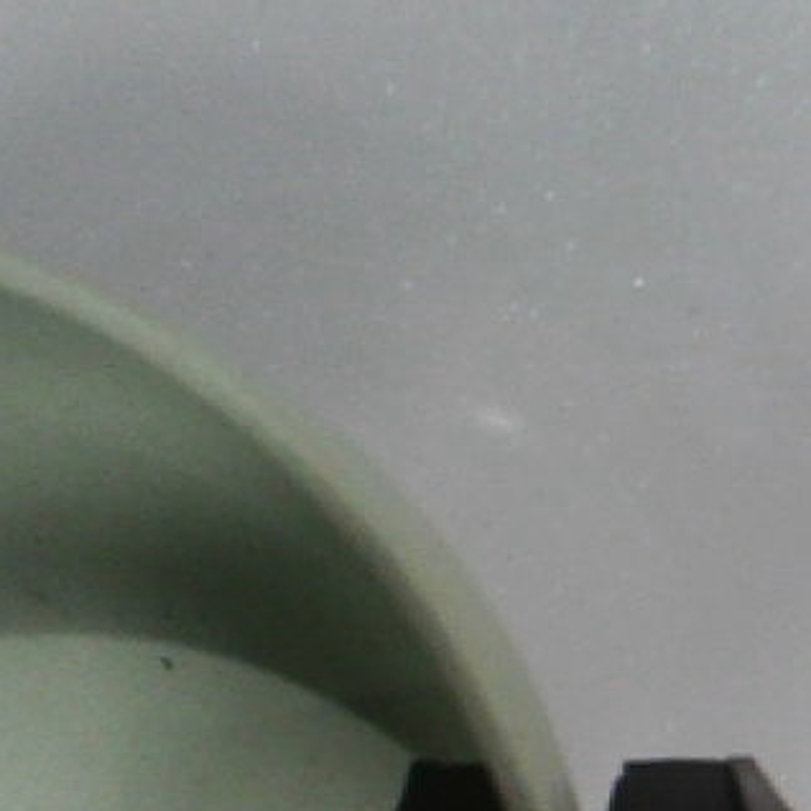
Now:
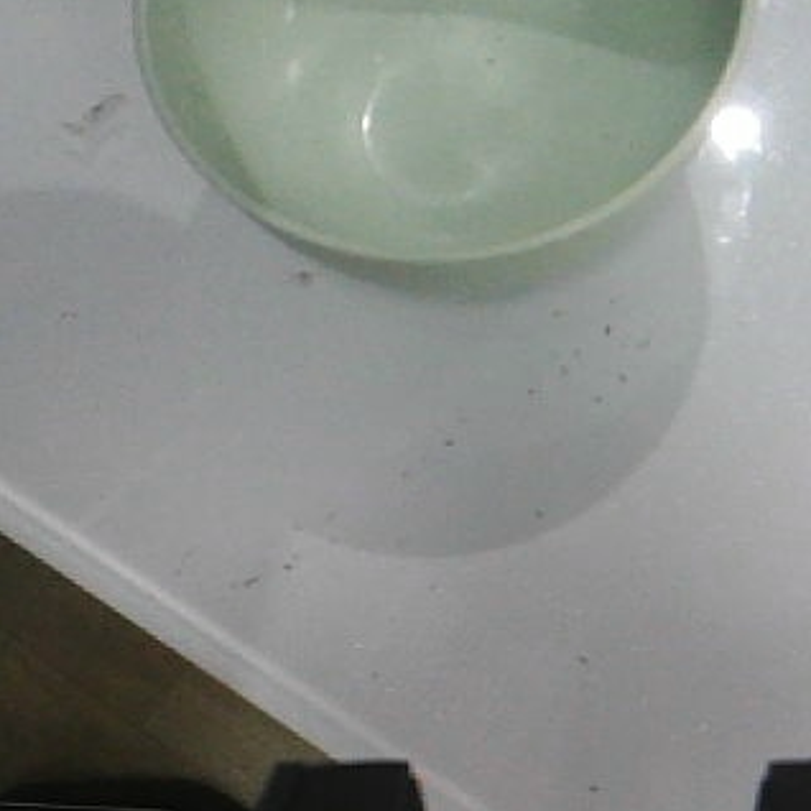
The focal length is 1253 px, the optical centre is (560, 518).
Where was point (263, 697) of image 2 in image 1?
out of view
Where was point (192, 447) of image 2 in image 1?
out of view
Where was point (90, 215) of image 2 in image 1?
out of view
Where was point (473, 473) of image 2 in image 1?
out of view
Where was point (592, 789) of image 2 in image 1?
out of view
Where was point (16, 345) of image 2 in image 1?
out of view
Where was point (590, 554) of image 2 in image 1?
out of view
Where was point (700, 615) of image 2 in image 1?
out of view
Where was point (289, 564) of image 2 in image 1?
out of view
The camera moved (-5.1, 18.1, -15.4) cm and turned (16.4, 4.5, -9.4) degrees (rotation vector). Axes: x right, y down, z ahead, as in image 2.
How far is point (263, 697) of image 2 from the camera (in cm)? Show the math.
In image 1: out of view, so can't triangulate
Depth by eye ≈ 29.2 cm
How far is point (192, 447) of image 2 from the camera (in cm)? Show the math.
In image 1: out of view, so can't triangulate
Depth by eye ≈ 30.9 cm
